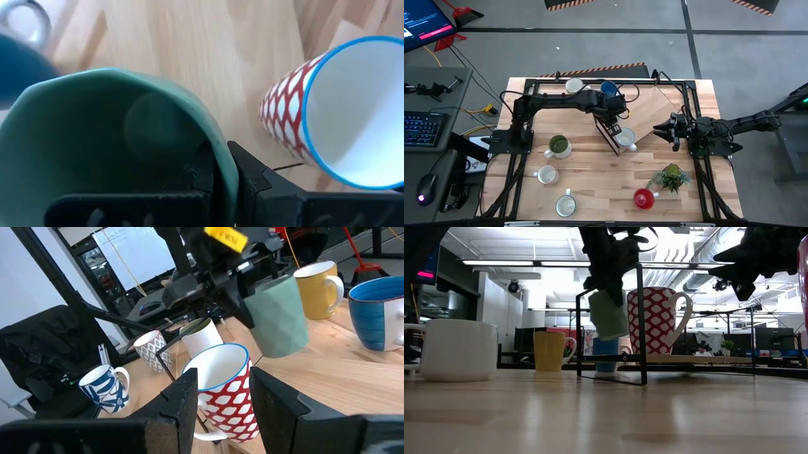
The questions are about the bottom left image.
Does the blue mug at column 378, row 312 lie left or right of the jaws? Measured against the claw, the blue mug at column 378, row 312 lies right.
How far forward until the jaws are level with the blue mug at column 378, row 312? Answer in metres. The forward distance from the fingertips along the gripper's axis to the blue mug at column 378, row 312 is 0.202m.
